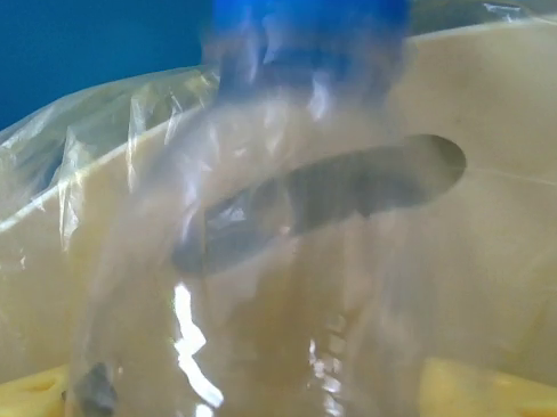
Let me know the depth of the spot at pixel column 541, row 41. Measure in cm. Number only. 10.0
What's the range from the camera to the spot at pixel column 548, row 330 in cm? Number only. 13.2
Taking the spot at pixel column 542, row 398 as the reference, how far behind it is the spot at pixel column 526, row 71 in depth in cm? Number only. 3.1
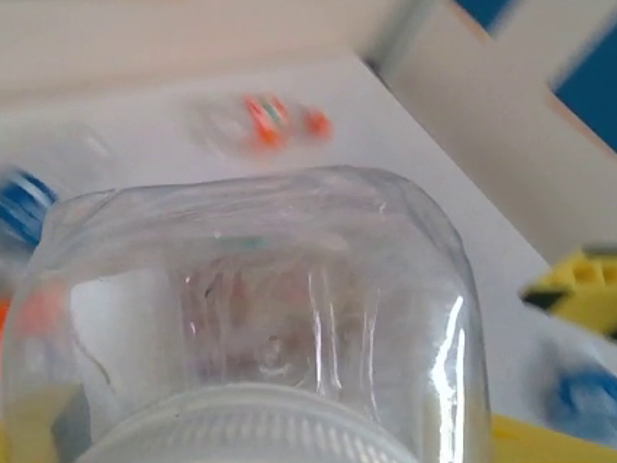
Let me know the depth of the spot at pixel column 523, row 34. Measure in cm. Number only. 76.4
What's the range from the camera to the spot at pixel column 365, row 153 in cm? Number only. 73.5
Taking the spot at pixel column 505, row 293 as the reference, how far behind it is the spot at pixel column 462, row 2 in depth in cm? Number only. 12.9
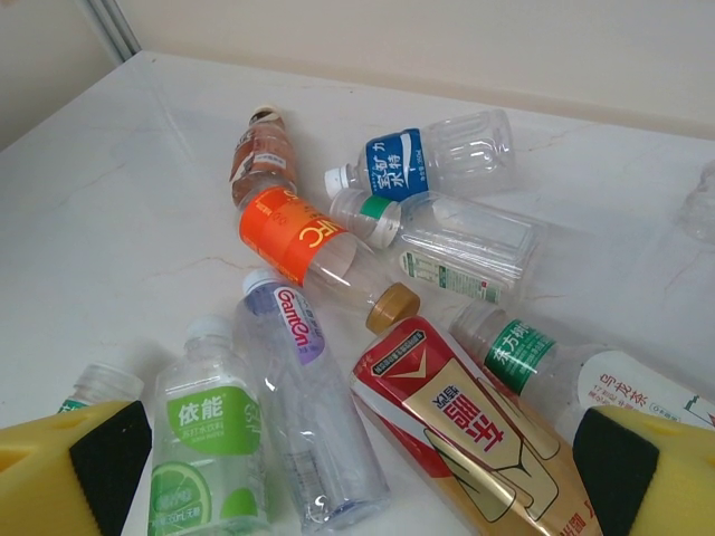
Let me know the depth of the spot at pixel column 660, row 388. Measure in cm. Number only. 21.5
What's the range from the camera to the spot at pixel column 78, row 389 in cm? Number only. 28.6
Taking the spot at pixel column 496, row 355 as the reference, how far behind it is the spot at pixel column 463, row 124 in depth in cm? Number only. 9.3
